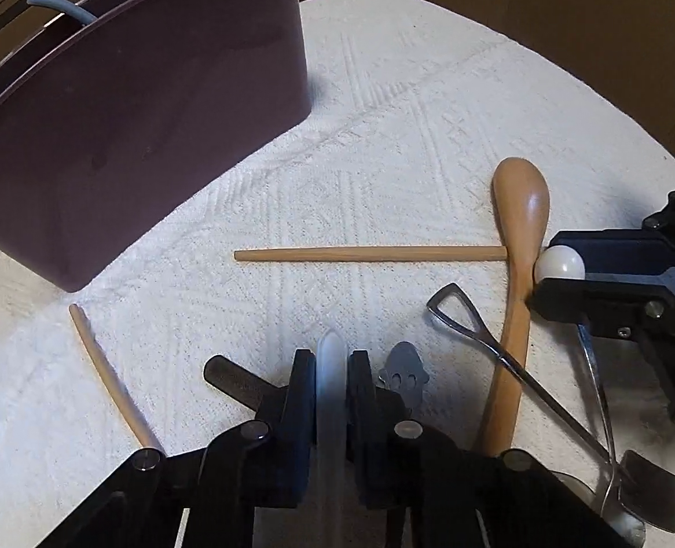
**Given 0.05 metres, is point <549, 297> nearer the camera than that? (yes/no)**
no

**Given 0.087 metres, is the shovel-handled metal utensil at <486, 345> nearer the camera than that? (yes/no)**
no

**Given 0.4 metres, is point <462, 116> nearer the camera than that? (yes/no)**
yes

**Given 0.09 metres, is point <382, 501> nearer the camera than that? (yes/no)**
yes

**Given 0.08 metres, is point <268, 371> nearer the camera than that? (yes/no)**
no

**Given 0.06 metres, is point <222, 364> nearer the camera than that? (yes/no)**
no

